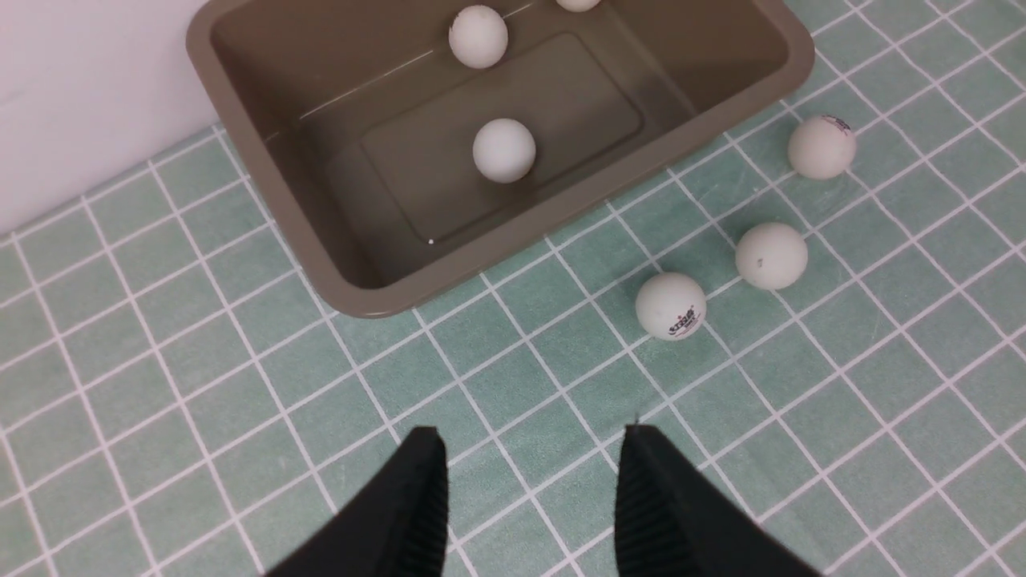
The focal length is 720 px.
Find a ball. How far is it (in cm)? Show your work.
Pixel: (671, 297)
Opposite edges: (636, 306), (705, 306)
Size in pixels = 705 - 636 = 69 px
True size: about 3.9 cm
Distance from the camera = focal length * true size / size in pixels = 720 * 3.9 / 69 = 40.7 cm
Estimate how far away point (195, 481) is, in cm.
41.4
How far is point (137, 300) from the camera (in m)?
0.458
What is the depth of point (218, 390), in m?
0.434
